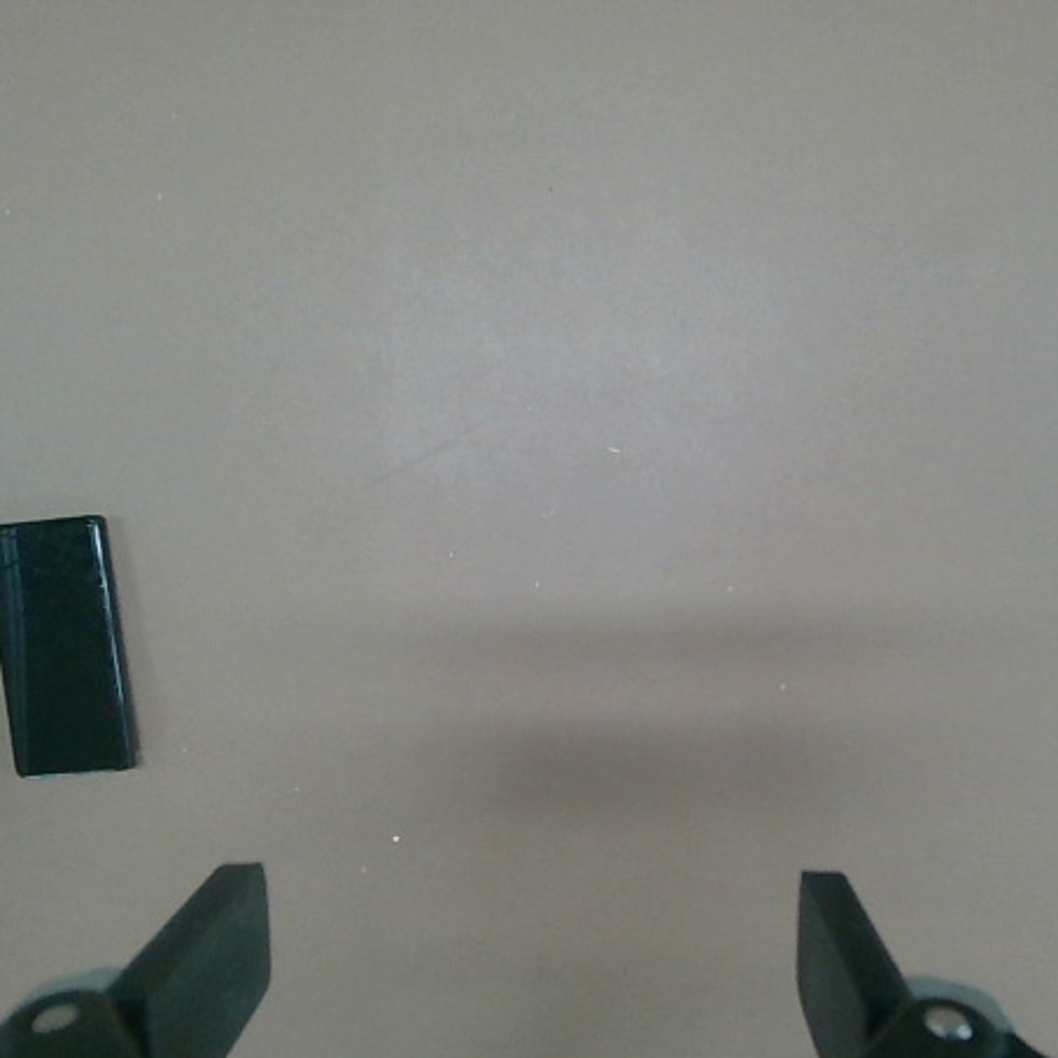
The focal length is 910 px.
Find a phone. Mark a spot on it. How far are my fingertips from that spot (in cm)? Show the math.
Where the fingertips would meet: pixel (543, 891), depth: about 16.4 cm
Phone: pixel (71, 716), depth: about 55.2 cm
Ahead = object depth - fingertip depth = 55.2 - 16.4 = 38.8 cm
Right of the fingertips: about -31.7 cm
Down from the fingertips: about 3.5 cm
Total distance = sqrt(ahead^2 + right^2 + down^2) = sqrt(38.8^2 + (-31.7)^2 + 3.5^2) = 50.2 cm
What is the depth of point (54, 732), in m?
0.553
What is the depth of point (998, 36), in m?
0.516
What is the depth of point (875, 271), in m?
0.530
